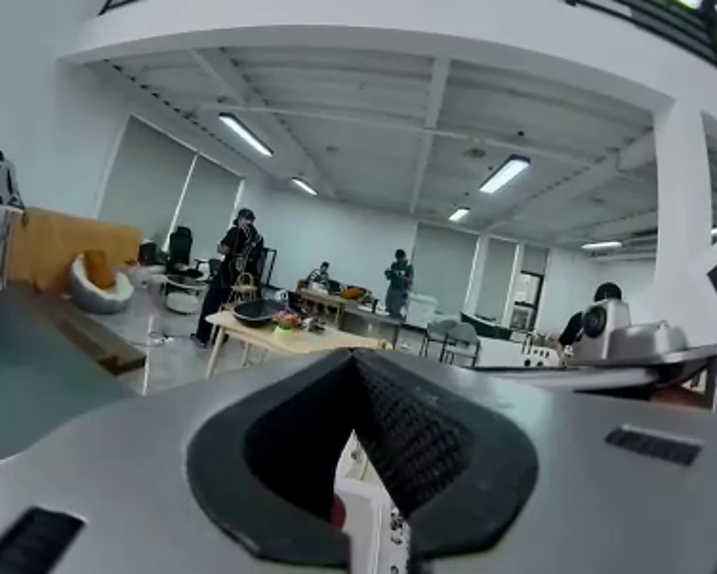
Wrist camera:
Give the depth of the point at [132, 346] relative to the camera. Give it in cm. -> 226.7
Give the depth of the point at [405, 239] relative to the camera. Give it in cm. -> 515.4
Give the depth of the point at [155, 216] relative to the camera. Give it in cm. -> 403.1
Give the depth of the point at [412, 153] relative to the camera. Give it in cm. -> 326.2
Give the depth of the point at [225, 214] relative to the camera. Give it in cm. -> 516.1
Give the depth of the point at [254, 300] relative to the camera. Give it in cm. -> 226.7
